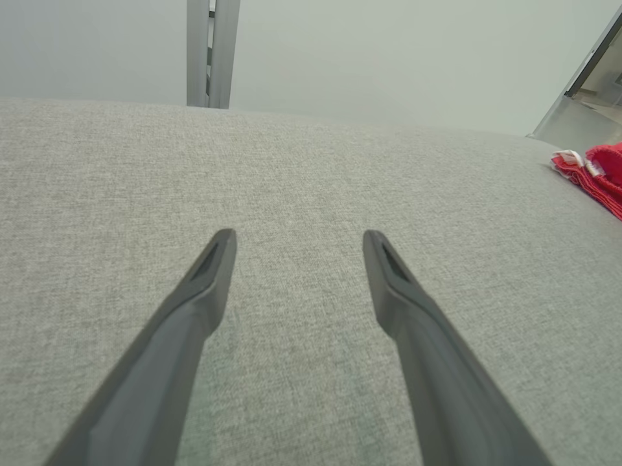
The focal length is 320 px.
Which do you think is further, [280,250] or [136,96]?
[136,96]

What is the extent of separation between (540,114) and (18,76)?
123.9 cm

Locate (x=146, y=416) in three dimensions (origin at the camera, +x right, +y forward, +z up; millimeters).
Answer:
(-30, 56, -34)

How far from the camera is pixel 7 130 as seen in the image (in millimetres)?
176

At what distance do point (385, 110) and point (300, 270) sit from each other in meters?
0.669

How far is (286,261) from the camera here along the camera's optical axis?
0.153m

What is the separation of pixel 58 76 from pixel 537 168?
0.660m

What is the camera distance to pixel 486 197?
262 mm

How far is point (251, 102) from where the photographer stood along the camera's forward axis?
1.920ft

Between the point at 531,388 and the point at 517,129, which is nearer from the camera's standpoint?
the point at 531,388

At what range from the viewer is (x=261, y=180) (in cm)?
19.7

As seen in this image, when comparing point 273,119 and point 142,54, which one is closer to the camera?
point 273,119

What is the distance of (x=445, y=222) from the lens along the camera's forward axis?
0.708 feet

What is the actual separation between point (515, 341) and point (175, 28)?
1.850ft

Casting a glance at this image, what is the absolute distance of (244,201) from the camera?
7.01 inches

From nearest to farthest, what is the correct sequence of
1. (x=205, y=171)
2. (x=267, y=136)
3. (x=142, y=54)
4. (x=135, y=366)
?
(x=135, y=366) → (x=205, y=171) → (x=267, y=136) → (x=142, y=54)

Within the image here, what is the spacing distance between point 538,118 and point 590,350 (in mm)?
1037

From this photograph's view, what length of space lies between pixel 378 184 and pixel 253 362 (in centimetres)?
16.0

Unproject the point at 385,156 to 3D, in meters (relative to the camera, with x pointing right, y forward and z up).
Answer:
(0.064, 0.274, 0.066)

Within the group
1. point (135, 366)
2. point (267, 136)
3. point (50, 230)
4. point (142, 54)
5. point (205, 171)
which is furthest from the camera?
point (142, 54)

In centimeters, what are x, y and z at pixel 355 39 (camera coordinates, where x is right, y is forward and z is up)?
(8.3, 58.0, 36.3)

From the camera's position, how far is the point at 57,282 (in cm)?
11.4

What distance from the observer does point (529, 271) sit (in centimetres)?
20.2
